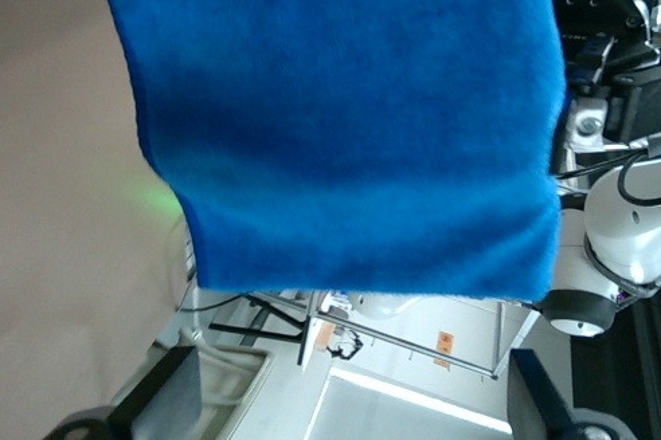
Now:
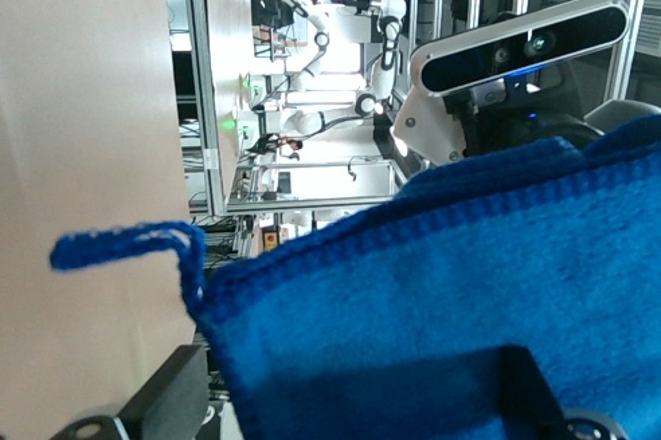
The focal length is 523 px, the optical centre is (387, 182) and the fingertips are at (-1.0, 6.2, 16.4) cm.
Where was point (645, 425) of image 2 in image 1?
[457, 214]
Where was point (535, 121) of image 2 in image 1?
out of view
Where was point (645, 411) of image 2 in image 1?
[452, 199]
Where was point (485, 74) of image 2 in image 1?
out of view
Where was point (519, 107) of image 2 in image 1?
out of view
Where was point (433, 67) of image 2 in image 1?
out of view
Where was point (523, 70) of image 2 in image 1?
out of view
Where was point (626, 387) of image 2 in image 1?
[438, 173]
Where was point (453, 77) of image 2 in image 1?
out of view
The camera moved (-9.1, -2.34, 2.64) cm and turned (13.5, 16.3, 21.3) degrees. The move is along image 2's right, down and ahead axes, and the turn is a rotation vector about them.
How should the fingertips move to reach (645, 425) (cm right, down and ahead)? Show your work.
Match in image 1: (457, 214)
Lens distortion: small
Without the rotation = (457, 214) rotated by (-13.5, -16.3, -21.3) degrees = (341, 339)
Disparity in x = 341 - 645 = -304 px
Pixels from centre = 341 - 387 = -46 px
Depth = (focal length · move right - pixels from centre · move ahead) / disparity = (523 · (-9.1) - (-46) · 2.64) / (-304) = (-4759.3 - (-121.44)) / (-304) = -4637.86 / (-304) = 15.3 cm
Right of the camera ≈ 7.7 cm
Down from the camera ≈ 7.2 cm
Offset = (right, down, depth) - fingertips = (7.7, 7.2, 15.3) - (-1.0, 6.2, 16.4) = (8.7, 1.0, -1.1) cm
Between the fingers? no
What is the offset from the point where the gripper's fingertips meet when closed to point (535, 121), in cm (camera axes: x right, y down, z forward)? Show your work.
Match in image 1: out of view, so can't triangulate
Depth ≈ 30.0 cm
Right of the camera = (x - centre x) · depth / focal length = (535 - 387) · 30.0 / 523 = 8.5 cm
Down from the camera = (y - centre y) · depth / focal length = (121 - 182) · 30.0 / 523 = -3.5 cm
Offset = (right, down, depth) - fingertips = (8.5, -3.5, 30.0) - (-1.0, 6.2, 16.4) = (9.5, -9.7, 13.6) cm
Between the fingers? no
